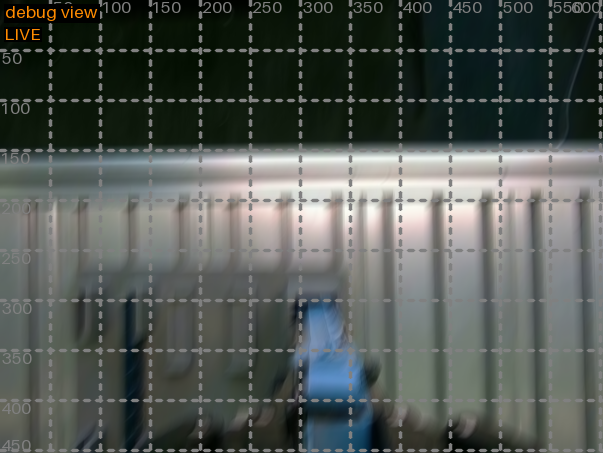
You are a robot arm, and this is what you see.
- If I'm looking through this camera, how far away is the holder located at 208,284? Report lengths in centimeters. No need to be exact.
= 28
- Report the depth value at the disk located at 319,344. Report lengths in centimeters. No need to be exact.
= 16
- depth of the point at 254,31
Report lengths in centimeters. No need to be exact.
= 112
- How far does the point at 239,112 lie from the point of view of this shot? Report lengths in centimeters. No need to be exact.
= 111
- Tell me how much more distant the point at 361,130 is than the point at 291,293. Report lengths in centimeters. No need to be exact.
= 87
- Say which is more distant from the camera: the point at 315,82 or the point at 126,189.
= point at 315,82
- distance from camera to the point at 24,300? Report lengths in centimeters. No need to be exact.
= 29
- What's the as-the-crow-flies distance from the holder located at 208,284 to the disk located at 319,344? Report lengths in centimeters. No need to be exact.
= 14
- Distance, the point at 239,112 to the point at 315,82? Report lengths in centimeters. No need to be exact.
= 24
